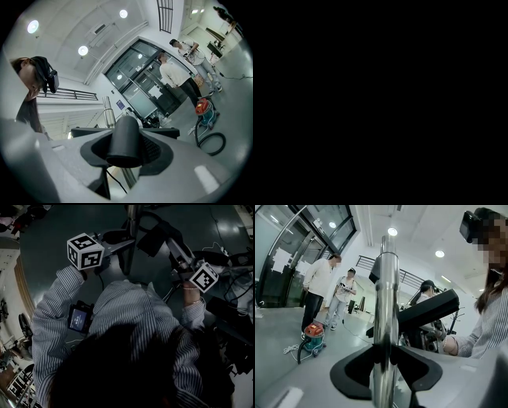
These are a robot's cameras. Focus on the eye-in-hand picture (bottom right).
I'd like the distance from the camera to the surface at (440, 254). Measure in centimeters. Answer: 304.4
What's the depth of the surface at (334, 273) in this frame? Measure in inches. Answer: 117.1
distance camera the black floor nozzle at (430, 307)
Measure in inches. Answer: 3.9
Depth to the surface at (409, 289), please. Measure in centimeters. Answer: 428.0
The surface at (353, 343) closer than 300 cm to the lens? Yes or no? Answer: Yes
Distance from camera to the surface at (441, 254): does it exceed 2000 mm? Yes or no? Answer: Yes
